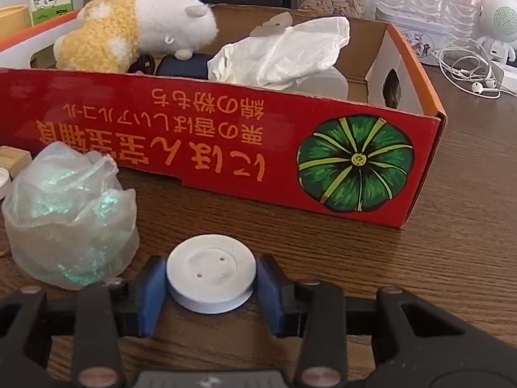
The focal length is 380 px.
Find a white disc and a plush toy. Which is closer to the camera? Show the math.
White disc: pixel (212, 269), depth ≈ 14.1 cm
Plush toy: pixel (121, 27), depth ≈ 27.8 cm
Compare the depths: 14.1 < 27.8
Answer: white disc
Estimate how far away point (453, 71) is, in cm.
40.0
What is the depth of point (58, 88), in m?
0.209
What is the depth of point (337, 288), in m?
0.091
